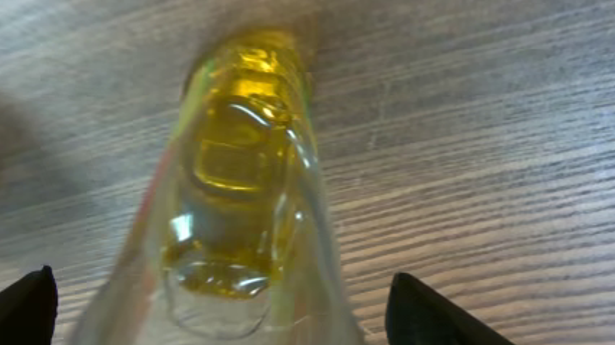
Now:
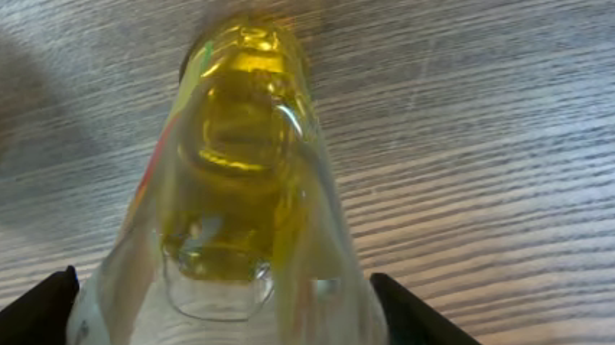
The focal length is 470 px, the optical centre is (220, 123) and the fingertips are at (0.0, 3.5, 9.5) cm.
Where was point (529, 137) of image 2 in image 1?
[489, 172]
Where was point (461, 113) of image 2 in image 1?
[422, 151]
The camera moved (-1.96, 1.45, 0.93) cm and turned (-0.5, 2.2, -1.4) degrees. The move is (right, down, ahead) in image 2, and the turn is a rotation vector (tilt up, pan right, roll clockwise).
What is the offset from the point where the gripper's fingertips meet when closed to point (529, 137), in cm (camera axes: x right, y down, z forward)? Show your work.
In image 1: (489, 172)
Lens distortion: small
Corrected for the turn = (489, 172) rotated by (0.5, -2.2, 1.4) degrees = (464, 173)
Shift in x = 464 - 529 = -65 px
Pixels from centre = 464 - 220 = 244 px
Depth = (focal length × move right - pixels from centre × move ahead) / shift = (470 × (-1.96) - 244 × 0.93) / (-65) = (-921.2 - 226.92) / (-65) = -1148.12 / (-65) = 17.7 cm
Right of the camera ≈ 11.8 cm
Down from the camera ≈ 0.6 cm
From the fingertips = (right, down, depth) - fingertips = (11.8, 0.6, 17.7) - (0.0, 3.5, 9.5) = (11.8, -2.9, 8.2) cm
Between the fingers? no
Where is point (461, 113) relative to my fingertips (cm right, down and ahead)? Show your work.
In image 1: (422, 151)
Lens distortion: small
Corrected for the turn = (422, 151) rotated by (0.5, -2.2, 1.4) degrees = (400, 151)
Shift in x = 400 - 461 = -61 px
Pixels from centre = 400 - 220 = 180 px
Depth = (focal length × move right - pixels from centre × move ahead) / shift = (470 × (-1.96) - 180 × 0.93) / (-61) = (-921.2 - 167.4) / (-61) = -1088.6 / (-61) = 17.8 cm
Right of the camera = (x - centre x) × depth / focal length = (461 - 220) × 17.8 / 470 = 9.1 cm
Down from the camera = (y - centre y) × depth / focal length = (113 - 123) × 17.8 / 470 = -0.4 cm
From the fingertips = (right, down, depth) - fingertips = (9.1, -0.4, 17.8) - (0.0, 3.5, 9.5) = (9.1, -3.9, 8.3) cm
Between the fingers? no
